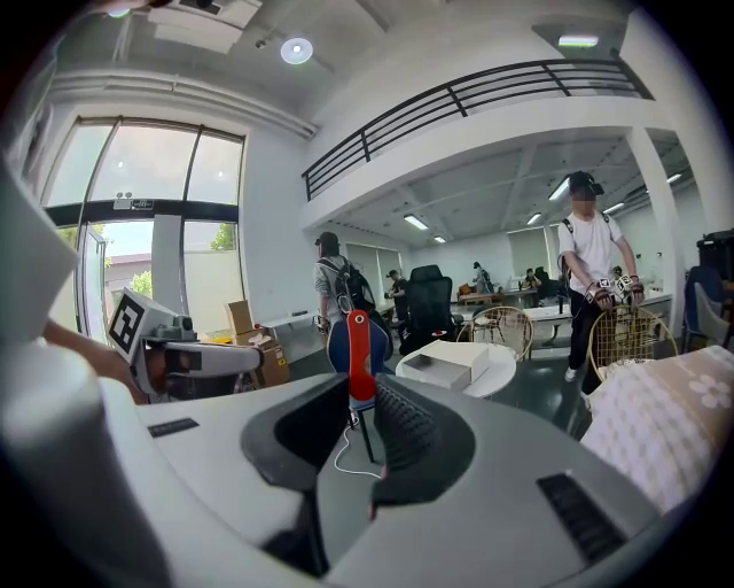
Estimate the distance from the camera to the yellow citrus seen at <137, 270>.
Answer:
Yellow citrus not visible.
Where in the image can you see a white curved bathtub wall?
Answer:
Not in this picture.
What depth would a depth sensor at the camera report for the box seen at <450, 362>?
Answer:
0.58 m.
